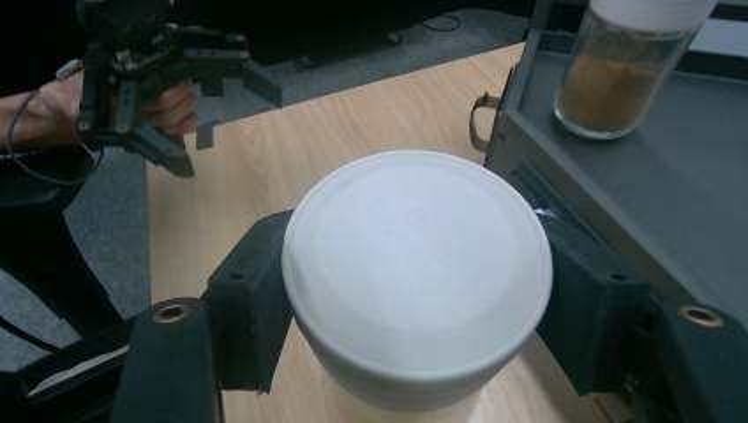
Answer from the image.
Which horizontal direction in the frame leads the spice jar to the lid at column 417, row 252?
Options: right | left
left
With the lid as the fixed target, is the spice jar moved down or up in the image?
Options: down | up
down
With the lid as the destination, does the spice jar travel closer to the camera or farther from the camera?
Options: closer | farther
closer
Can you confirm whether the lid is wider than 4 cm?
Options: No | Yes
Yes
